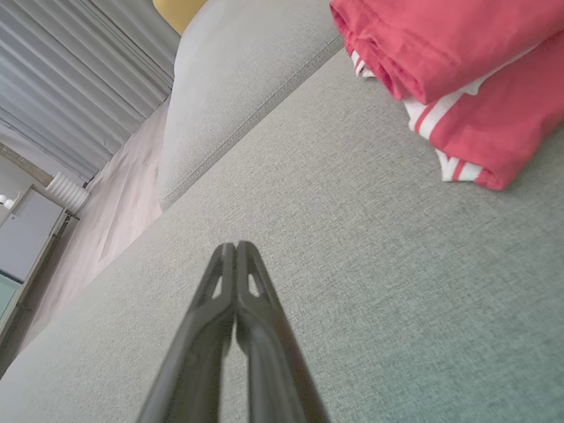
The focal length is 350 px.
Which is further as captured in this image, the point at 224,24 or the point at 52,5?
the point at 52,5

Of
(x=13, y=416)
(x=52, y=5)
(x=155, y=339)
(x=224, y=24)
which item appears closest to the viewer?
(x=155, y=339)

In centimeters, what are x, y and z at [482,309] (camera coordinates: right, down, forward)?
(7.7, 3.8, 14.3)

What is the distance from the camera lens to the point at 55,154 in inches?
141.41

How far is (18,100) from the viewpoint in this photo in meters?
3.20

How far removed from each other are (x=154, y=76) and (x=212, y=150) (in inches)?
129.64

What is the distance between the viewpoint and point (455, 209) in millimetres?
174

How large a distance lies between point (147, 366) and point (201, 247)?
0.339 feet

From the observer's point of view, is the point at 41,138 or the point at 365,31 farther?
the point at 41,138

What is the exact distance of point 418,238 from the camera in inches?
6.95

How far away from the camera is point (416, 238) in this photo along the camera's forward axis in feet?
0.58

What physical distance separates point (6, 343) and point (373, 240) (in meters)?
2.91

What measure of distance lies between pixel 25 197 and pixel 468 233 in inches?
125.80

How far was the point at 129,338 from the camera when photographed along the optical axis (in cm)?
28.2

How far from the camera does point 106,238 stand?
1959mm

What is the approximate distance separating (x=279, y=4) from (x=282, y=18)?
11.7 cm

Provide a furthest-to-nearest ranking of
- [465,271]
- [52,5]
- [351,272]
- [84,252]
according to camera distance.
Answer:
[52,5] > [84,252] > [351,272] > [465,271]

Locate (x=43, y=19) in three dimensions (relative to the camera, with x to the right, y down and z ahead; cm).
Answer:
(-215.6, -176.1, 290.0)

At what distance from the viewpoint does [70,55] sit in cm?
311.8

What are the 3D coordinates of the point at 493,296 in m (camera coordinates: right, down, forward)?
(0.081, 0.033, 0.144)

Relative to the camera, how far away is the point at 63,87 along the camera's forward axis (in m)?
3.25

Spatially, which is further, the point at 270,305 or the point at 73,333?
the point at 73,333

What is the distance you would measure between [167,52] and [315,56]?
3.27 m
